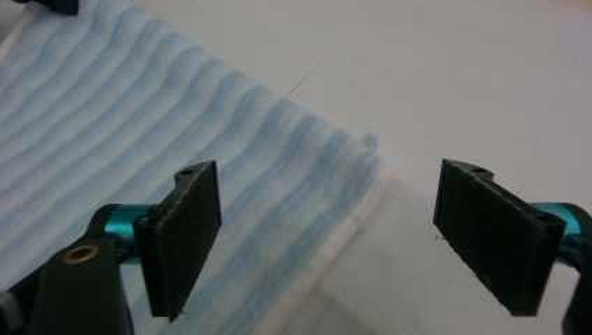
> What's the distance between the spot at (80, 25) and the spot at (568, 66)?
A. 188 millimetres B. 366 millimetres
B
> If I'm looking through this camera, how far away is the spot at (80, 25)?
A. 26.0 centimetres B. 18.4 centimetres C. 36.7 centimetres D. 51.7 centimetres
A
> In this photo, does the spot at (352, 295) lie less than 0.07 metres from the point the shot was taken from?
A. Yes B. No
B
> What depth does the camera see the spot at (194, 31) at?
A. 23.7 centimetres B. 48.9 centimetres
A
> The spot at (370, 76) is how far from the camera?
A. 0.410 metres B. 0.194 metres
B
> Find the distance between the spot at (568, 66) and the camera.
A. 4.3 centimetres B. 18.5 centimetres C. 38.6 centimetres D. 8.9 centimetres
B
